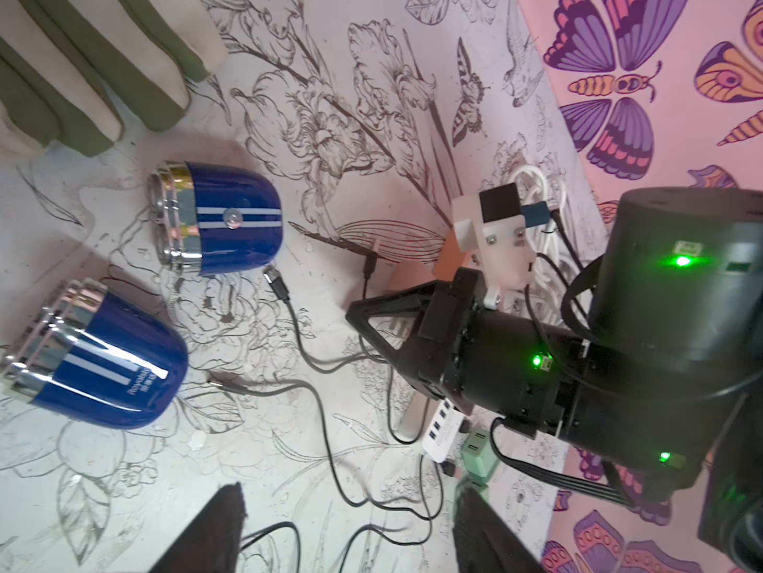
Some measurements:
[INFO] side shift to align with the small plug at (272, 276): 5.6 cm to the left
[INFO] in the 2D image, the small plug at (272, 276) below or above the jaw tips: above
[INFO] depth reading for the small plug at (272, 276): 24.7 cm
